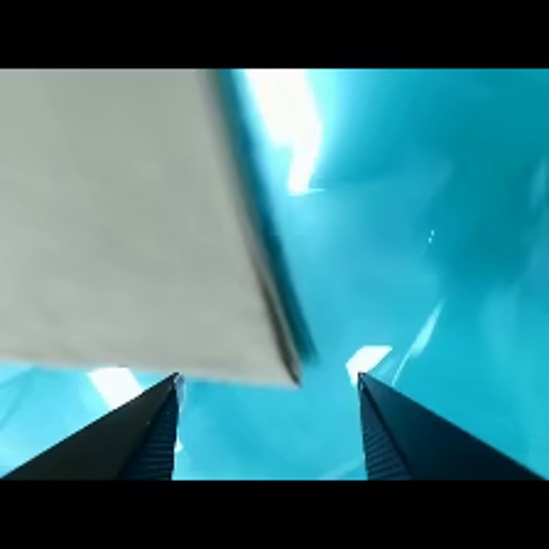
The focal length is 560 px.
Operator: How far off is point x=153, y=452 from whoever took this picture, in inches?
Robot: 5.4
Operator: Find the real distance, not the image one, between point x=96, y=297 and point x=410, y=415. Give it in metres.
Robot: 0.192
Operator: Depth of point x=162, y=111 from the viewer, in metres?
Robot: 0.208
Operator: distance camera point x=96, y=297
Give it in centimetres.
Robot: 28.8
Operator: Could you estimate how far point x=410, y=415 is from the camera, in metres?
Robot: 0.137
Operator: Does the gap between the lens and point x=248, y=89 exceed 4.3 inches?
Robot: Yes
